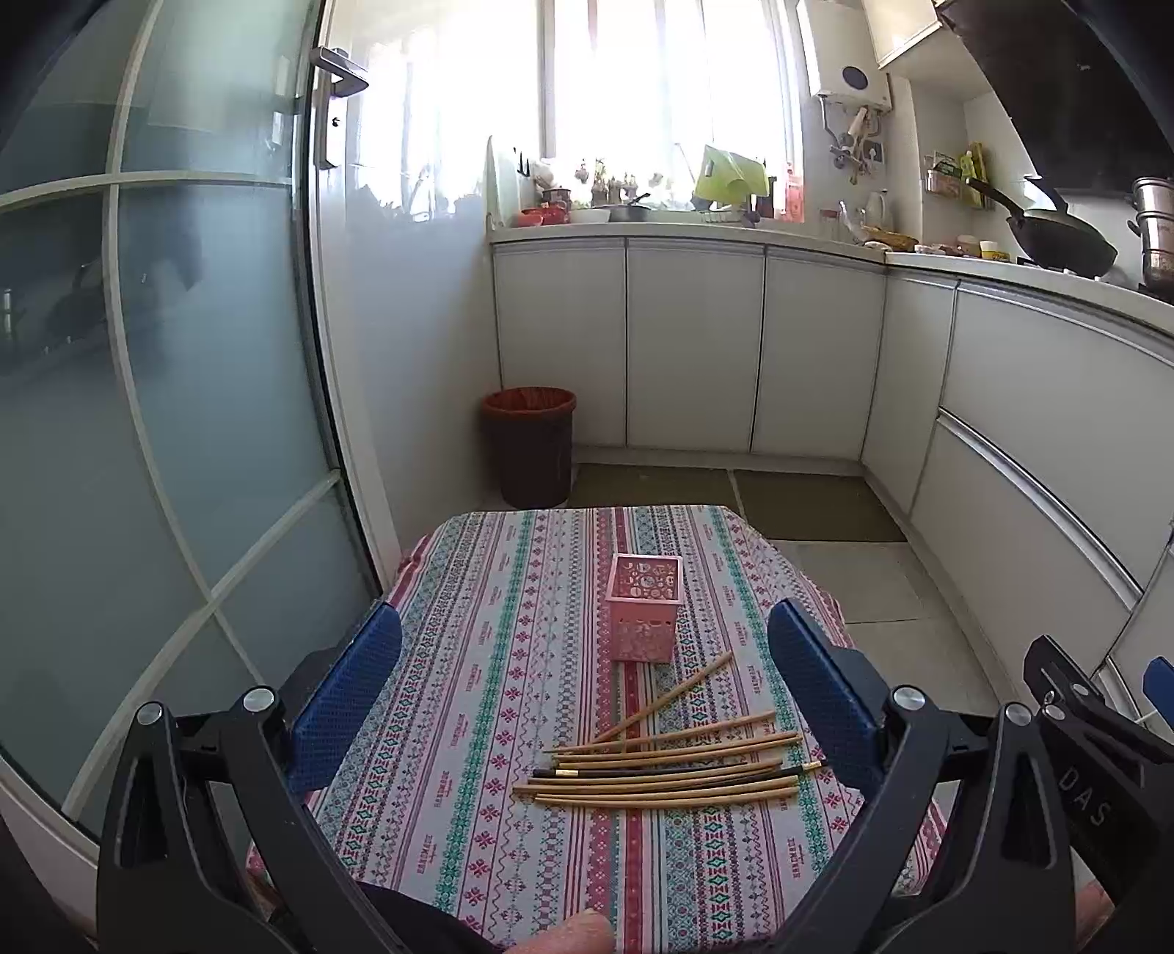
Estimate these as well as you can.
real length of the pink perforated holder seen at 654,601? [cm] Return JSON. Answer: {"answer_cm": 11.8}
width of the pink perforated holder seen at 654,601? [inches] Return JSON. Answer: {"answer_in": 2.7}
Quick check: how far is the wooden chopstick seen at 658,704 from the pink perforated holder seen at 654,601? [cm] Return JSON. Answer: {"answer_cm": 11.1}
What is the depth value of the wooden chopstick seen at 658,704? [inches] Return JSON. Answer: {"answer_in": 16.5}
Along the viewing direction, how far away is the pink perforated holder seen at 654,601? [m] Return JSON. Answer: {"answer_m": 0.431}
